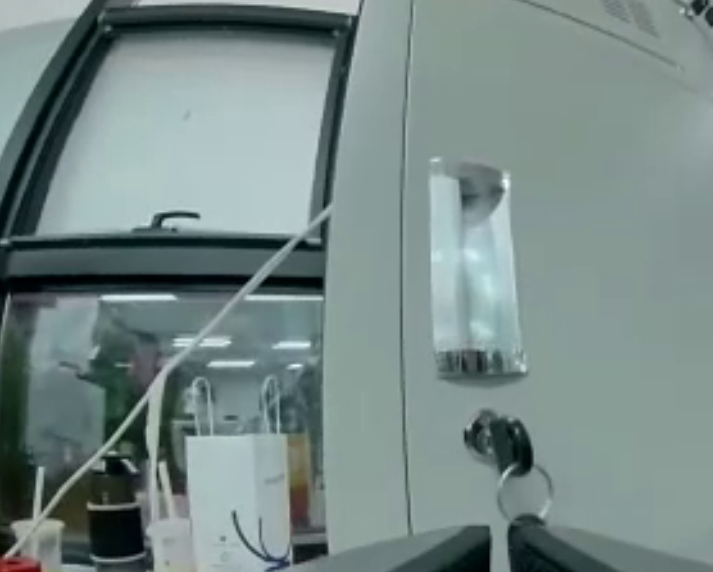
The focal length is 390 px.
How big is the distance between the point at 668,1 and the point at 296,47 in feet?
3.744

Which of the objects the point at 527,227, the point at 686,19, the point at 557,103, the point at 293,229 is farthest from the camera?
the point at 293,229

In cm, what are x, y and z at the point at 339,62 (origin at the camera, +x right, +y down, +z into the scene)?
(-8.8, -70.4, 122.4)

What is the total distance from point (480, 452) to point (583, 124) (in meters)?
0.218

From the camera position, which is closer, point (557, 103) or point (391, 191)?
point (391, 191)

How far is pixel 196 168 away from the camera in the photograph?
1075 mm

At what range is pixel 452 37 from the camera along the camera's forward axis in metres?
0.236

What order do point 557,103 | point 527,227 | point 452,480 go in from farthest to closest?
point 557,103
point 527,227
point 452,480

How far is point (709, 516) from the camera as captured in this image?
0.423ft

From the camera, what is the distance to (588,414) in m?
0.153

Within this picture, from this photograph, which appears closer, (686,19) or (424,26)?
(424,26)

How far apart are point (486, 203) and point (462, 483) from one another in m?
0.136

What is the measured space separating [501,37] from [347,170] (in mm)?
164

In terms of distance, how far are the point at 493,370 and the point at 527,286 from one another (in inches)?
1.87

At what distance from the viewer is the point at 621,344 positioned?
0.545 feet

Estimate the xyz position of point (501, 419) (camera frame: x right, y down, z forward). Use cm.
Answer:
(5.8, 5.6, 14.8)

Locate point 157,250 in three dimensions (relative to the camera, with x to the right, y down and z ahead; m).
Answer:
(-0.467, -0.088, 0.950)

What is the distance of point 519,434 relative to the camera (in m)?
0.141

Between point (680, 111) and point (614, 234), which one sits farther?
point (680, 111)

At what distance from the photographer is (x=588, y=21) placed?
0.268 meters

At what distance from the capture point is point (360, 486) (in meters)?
0.141

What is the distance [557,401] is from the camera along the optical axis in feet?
0.509
